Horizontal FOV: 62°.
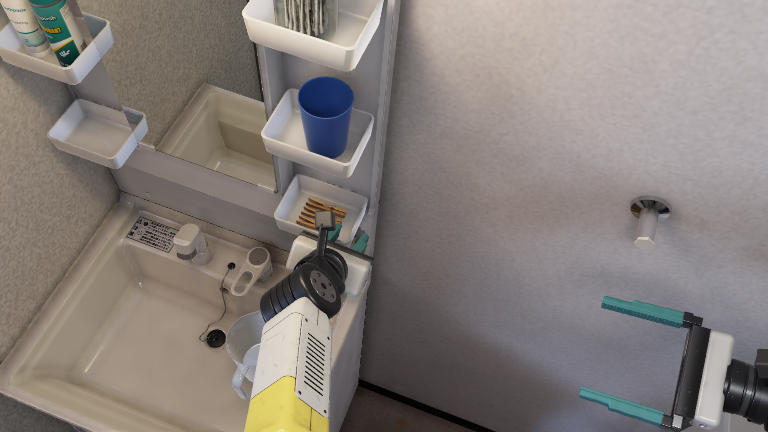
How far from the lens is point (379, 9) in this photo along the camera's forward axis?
724mm

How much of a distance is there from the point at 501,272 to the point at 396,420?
3.343 feet

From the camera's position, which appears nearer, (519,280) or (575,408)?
(519,280)

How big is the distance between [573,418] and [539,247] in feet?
2.569

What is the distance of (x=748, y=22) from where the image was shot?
63.6cm

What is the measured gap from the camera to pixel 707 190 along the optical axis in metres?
0.840

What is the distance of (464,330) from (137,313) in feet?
2.505

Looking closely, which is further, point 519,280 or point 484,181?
point 519,280

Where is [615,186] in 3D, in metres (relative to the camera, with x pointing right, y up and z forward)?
(0.325, 0.041, 0.896)

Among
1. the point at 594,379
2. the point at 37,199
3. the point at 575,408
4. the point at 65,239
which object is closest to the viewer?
the point at 37,199

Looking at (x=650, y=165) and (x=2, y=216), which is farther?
(x=2, y=216)

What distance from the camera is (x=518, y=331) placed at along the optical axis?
53.90 inches

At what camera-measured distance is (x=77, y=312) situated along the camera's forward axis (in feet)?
4.478

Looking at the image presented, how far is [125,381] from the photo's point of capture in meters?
1.412

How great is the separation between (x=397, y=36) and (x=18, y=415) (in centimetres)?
116.9

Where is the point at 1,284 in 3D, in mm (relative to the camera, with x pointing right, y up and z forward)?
(-702, -126, 1172)

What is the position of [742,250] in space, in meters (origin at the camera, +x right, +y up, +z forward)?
(0.511, -0.049, 0.910)

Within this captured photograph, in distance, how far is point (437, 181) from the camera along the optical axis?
40.76 inches

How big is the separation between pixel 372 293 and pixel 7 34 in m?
0.873

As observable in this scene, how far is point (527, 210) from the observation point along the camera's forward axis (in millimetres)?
1013

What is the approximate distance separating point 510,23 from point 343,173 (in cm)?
29.6

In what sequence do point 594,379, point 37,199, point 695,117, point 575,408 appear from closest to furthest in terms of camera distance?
point 695,117
point 37,199
point 594,379
point 575,408

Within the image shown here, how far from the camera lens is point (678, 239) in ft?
3.084
